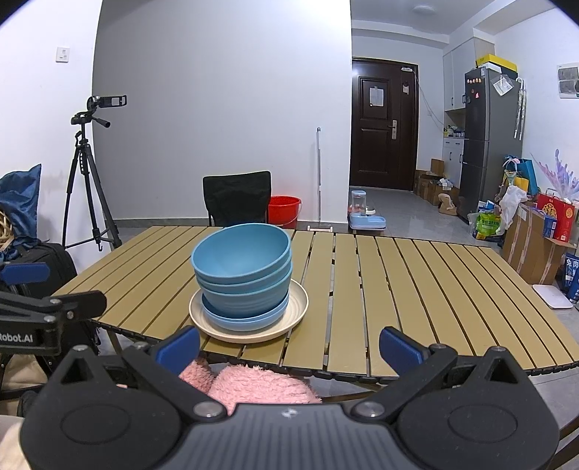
pixel 450,270 camera range (feet): 1.9
d(pixel 450,270, pixel 133,96) (feet): 9.0
foreground pick, pixel 226,278 vs pixel 242,39: pixel 226,278
pixel 459,58 vs pixel 133,96 nearer: pixel 133,96
depth at pixel 461,271 (feet): 1.9
pixel 492,139 distance from viewpoint (feet): 6.9
direct distance pixel 492,139–pixel 226,278 (feet): 9.7
point-to-point distance pixel 459,58–pixel 242,39 (feet): 10.1
